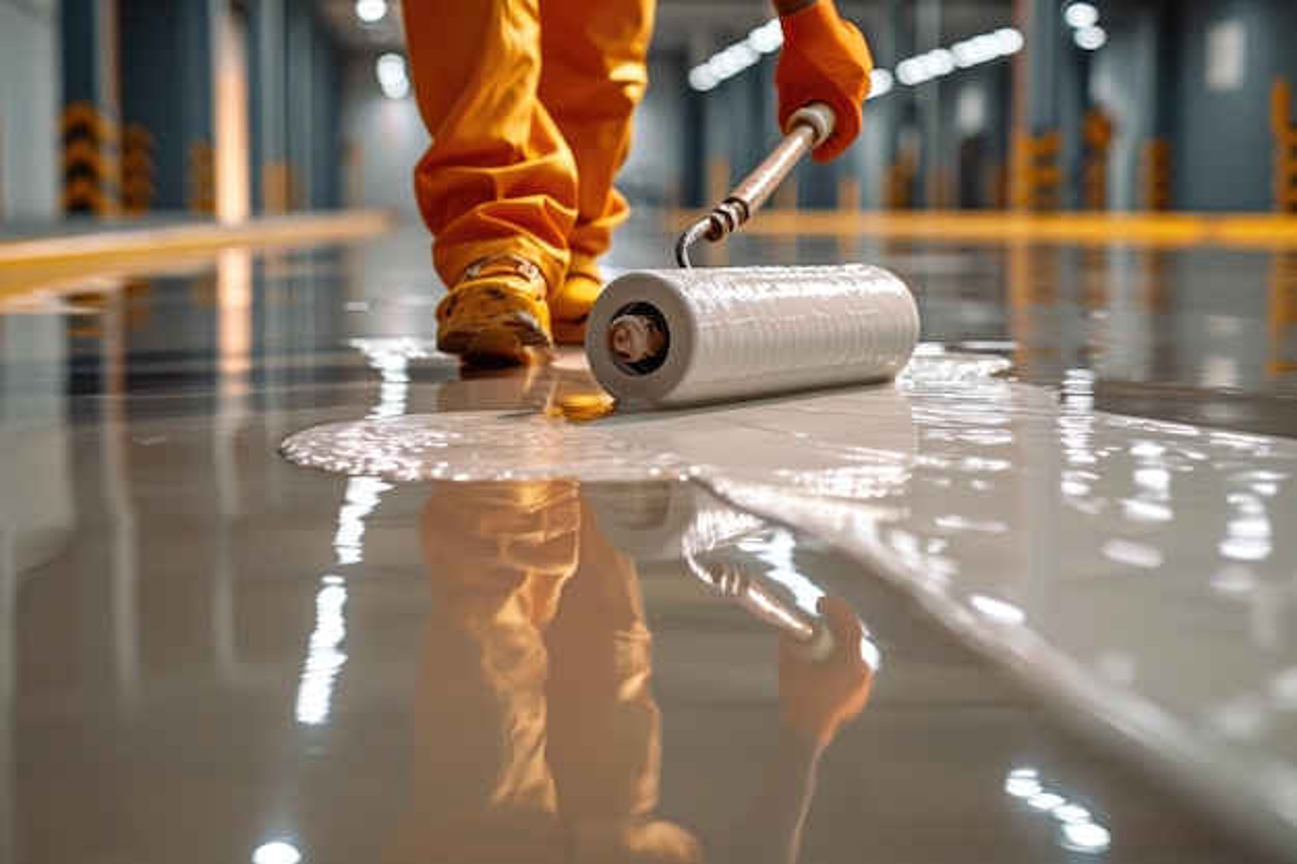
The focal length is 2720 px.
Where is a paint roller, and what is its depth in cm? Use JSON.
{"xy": [751, 311], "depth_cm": 200.4}
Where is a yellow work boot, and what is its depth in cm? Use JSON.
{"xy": [496, 313], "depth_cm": 228.4}
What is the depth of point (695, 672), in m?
1.30
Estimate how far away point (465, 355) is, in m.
2.36
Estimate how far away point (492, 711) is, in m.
1.26
